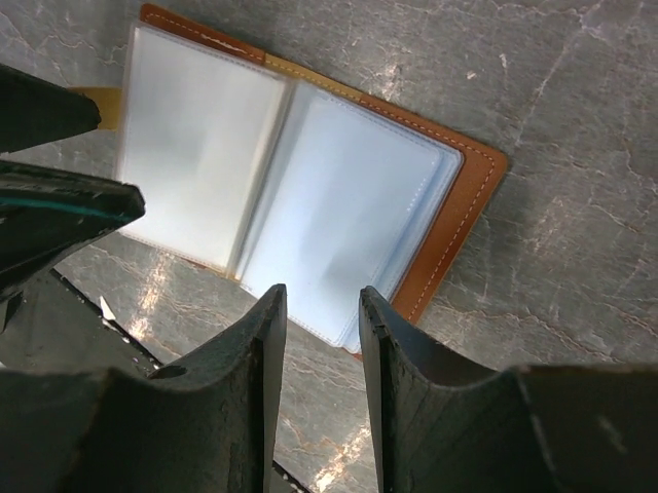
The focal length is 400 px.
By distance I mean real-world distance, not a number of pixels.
Tell me how far it is between pixel 509,186 and pixel 113,36. No need to be exact.
~19 cm

Report the depth value at pixel 299,423. No need to be exact.
~21 cm

Given pixel 585,352 and pixel 355,420, return the one closer to the camera.
pixel 585,352

For pixel 510,283 and pixel 113,36, which is farther from the camera?
pixel 113,36

Tell me how far into the scene pixel 620,63 sits, measured from the camera. No need to be exact.
~12 cm

How far apart are pixel 620,63 and pixel 510,283 in real space, point to point? No need to be exact.
~8 cm

